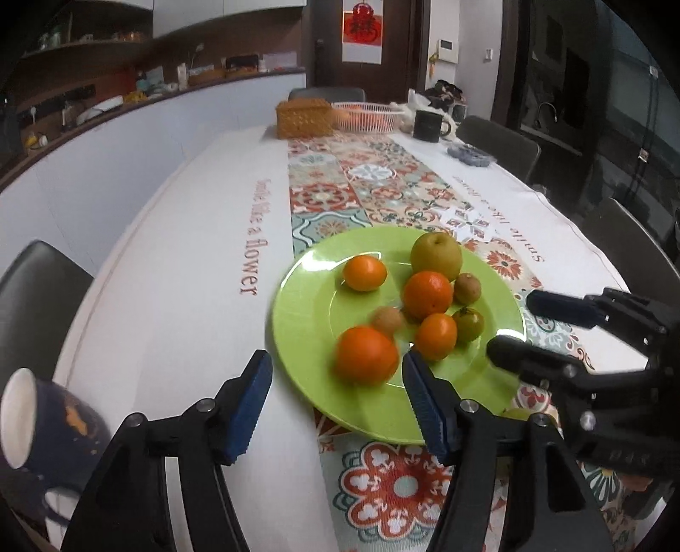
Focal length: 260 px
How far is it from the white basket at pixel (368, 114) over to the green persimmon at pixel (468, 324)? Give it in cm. 70.4 cm.
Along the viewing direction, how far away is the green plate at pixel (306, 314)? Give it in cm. 20.2 cm.
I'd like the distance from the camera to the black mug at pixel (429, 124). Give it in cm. 62.9 cm.
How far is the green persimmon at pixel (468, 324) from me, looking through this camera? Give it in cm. 18.1 cm.
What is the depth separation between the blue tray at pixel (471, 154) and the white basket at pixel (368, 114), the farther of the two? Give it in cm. 10.1 cm.
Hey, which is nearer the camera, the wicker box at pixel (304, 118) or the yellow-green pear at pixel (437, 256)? The yellow-green pear.
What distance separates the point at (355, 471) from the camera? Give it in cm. 13.5 cm.
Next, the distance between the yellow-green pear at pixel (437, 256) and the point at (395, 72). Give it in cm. 230.8 cm.
